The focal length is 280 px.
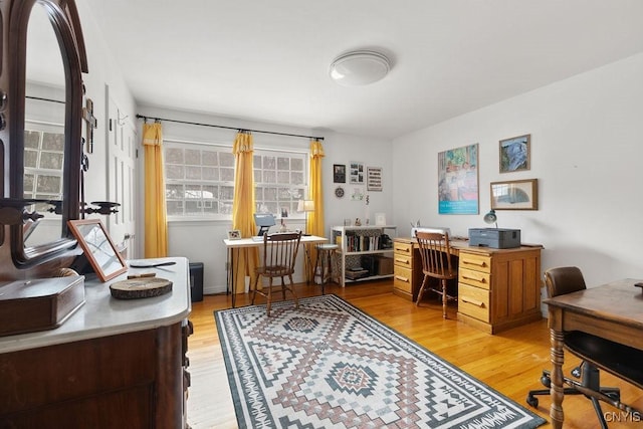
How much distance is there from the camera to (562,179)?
2.70 m

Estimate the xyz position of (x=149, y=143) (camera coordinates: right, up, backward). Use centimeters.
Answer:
(-202, 84, -326)

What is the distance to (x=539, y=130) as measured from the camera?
9.39 feet

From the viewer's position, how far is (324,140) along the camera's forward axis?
4348 millimetres

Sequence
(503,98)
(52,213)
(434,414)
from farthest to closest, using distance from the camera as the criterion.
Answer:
(503,98) → (434,414) → (52,213)

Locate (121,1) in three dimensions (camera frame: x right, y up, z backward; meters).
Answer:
(-1.21, 1.29, -1.68)

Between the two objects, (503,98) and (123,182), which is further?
(503,98)

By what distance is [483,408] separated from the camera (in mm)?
1548

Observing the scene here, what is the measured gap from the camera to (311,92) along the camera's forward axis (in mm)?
2943

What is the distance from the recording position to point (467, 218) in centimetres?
358

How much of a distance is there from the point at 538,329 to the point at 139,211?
14.4 ft

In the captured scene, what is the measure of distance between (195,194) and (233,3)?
249cm

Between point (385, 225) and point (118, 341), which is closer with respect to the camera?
point (118, 341)

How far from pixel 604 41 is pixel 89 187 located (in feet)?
12.0

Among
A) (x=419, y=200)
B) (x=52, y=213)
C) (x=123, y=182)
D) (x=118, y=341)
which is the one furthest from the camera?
(x=419, y=200)

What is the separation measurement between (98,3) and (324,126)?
2.80 metres

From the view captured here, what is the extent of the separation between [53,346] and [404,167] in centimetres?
462

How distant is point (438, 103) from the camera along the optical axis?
328 cm

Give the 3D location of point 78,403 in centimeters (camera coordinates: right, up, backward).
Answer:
(-54, -42, -62)

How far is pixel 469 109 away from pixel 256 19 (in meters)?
2.78

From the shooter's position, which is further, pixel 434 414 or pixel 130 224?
pixel 130 224

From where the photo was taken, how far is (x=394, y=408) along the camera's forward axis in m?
1.54

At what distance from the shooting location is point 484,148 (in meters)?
3.36
